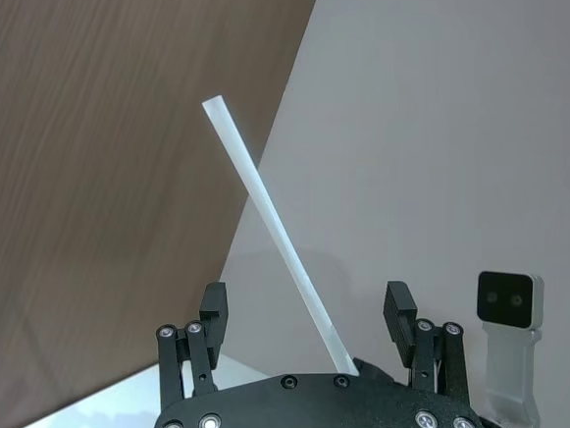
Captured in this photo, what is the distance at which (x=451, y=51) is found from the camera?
22.67 inches

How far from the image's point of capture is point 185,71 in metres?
0.458

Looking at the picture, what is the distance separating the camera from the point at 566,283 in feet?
1.664

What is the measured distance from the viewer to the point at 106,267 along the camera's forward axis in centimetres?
45.4

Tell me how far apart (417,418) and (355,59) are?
63.2cm

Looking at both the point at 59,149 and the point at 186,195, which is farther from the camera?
the point at 186,195

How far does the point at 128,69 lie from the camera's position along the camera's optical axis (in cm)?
38.0

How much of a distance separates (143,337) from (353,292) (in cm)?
34.4

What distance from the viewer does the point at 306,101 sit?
693mm

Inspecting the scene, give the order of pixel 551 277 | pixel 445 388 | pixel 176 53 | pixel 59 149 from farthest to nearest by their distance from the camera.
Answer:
1. pixel 551 277
2. pixel 176 53
3. pixel 59 149
4. pixel 445 388

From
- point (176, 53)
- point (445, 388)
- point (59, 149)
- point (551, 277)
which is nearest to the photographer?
point (445, 388)

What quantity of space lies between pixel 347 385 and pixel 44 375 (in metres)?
0.426

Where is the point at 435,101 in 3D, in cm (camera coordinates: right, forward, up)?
(23.1, 58.9, 17.3)

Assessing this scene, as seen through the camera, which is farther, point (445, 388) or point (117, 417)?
point (117, 417)

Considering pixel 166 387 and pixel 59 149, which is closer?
pixel 166 387

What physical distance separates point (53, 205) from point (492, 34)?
60.4cm

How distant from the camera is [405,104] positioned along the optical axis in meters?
0.612

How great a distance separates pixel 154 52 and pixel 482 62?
45.6 centimetres

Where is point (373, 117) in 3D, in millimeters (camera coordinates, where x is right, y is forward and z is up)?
(147, 638, 160)

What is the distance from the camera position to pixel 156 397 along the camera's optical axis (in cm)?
55.8

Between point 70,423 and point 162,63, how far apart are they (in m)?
0.417

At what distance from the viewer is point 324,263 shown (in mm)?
681

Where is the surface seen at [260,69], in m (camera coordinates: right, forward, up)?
(-0.039, 0.618, 0.232)
